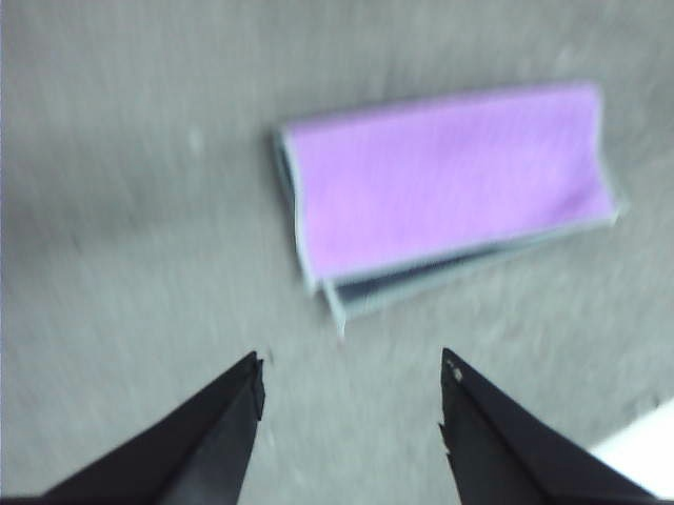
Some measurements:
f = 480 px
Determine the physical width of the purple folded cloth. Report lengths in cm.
Looks like 10.5 centimeters.
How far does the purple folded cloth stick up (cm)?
It stands 2.6 centimeters high.
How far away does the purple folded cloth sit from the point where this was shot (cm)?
It's roughly 31.0 centimeters from the lens.
